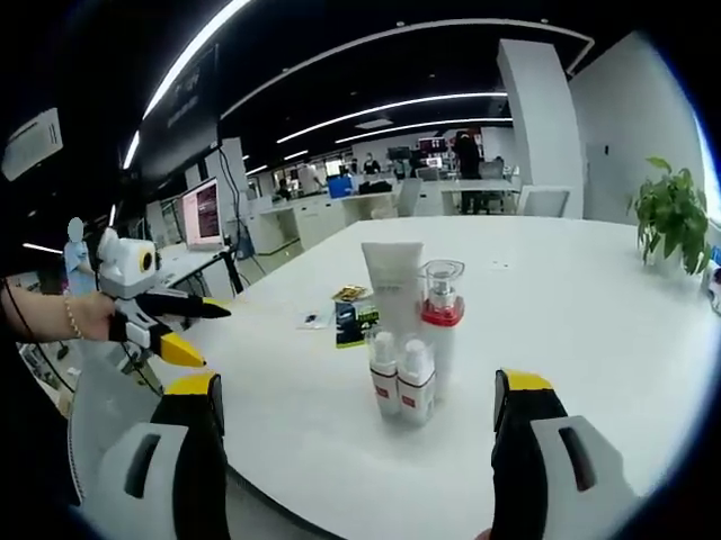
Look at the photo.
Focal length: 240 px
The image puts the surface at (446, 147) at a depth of 445 centimetres.
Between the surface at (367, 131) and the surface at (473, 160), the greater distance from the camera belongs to the surface at (367, 131).
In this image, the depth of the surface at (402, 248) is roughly 21 centimetres.
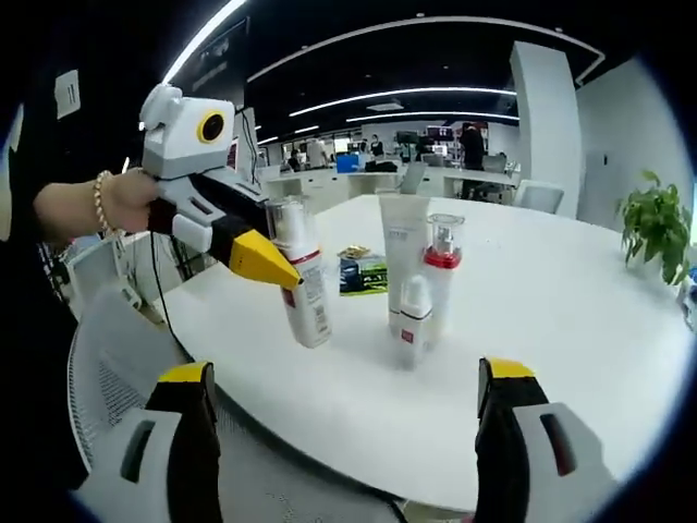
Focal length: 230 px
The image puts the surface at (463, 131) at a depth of 333 centimetres.
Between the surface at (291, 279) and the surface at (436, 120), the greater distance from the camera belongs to the surface at (436, 120).
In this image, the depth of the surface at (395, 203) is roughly 25 centimetres.
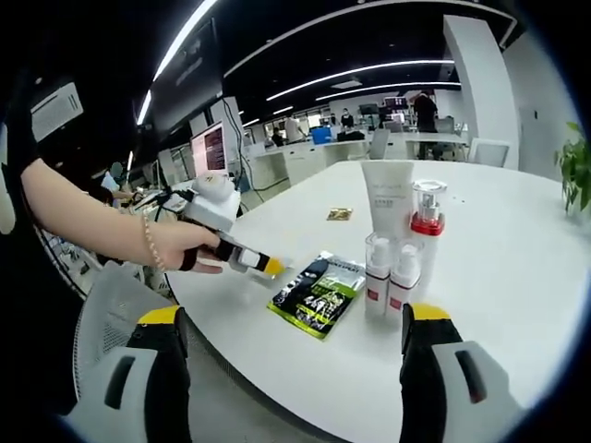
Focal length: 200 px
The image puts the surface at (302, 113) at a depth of 512 centimetres.
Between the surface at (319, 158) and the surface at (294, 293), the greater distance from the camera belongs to the surface at (319, 158).
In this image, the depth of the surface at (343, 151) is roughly 285 centimetres.
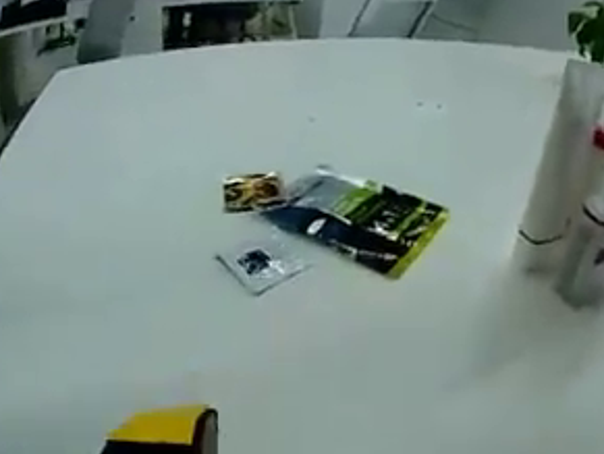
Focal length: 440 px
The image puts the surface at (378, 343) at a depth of 30 centimetres.
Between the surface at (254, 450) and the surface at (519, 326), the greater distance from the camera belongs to the surface at (519, 326).
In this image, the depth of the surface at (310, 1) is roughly 283 centimetres.
